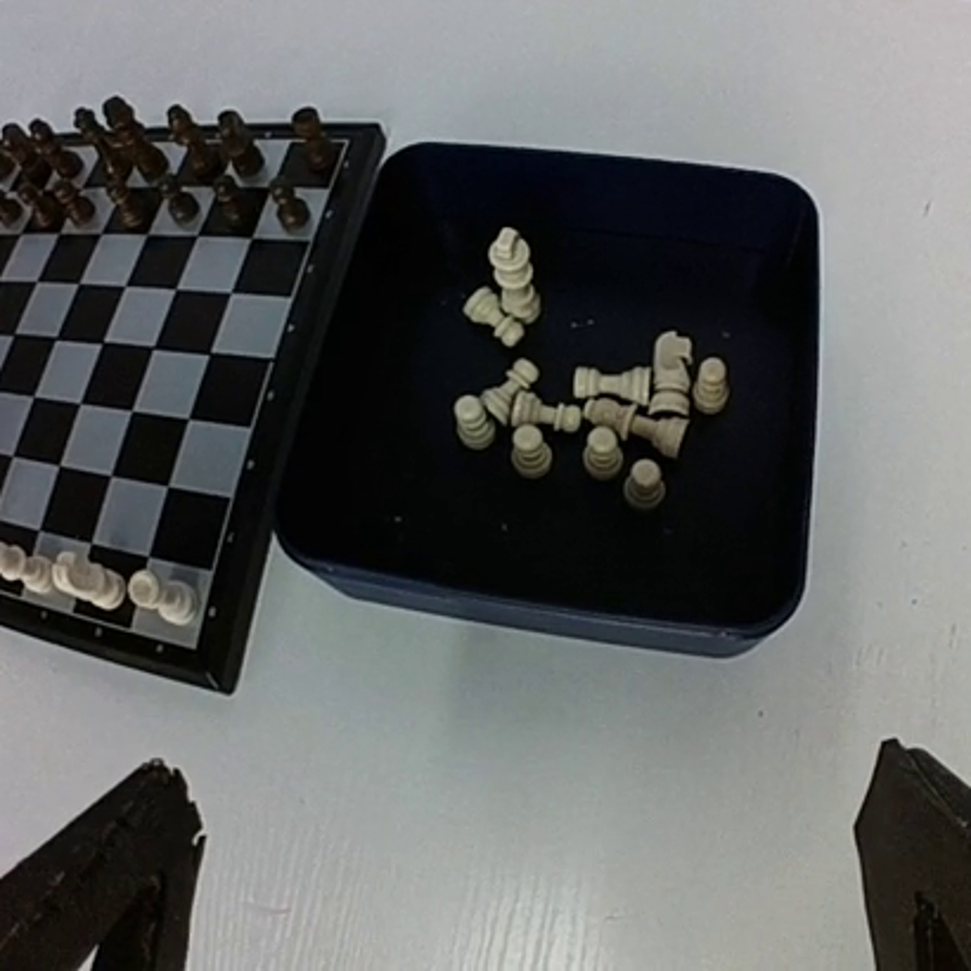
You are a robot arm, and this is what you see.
(1) gripper axis vs the dark blue tray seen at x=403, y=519: inside 2 inches?
Solution: No
(2) What distance along the pointing axis separates the jaws from the board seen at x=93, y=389? Round it.
Solution: Approximately 10 inches
(3) Does the board appear on the left or right relative to the tool tip?
Solution: Left
(4) Estimate how much forward motion is left before the fingertips come level with the dark blue tray. Round it.
Solution: Approximately 8 inches
